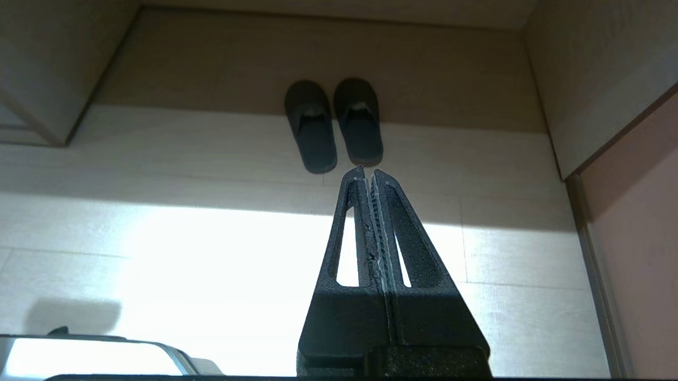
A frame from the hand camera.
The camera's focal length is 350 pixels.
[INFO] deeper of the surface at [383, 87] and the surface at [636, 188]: The surface at [383, 87]
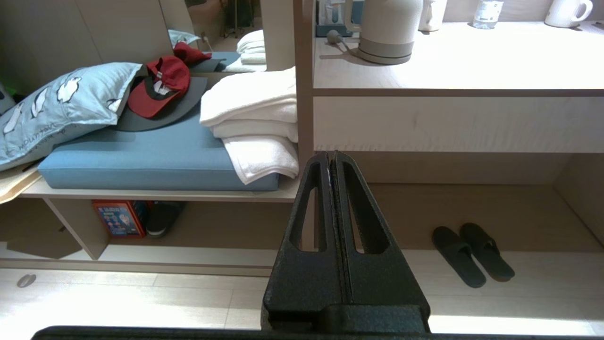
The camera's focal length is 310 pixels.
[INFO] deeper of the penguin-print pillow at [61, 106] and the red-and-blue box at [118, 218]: The red-and-blue box
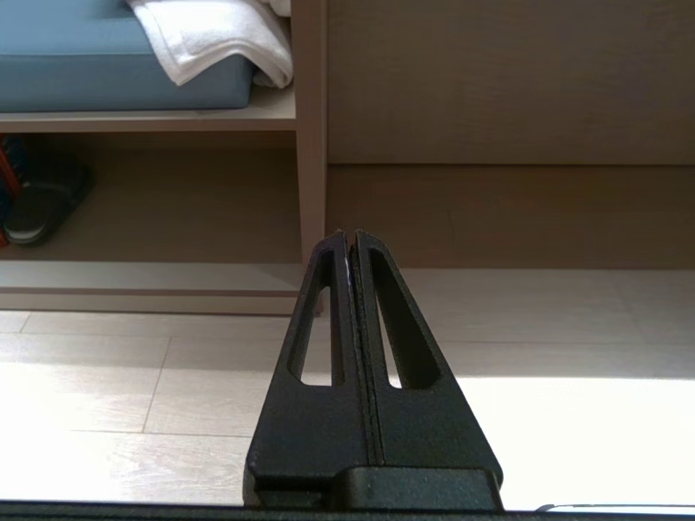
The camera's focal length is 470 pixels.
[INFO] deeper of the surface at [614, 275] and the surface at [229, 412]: The surface at [614, 275]
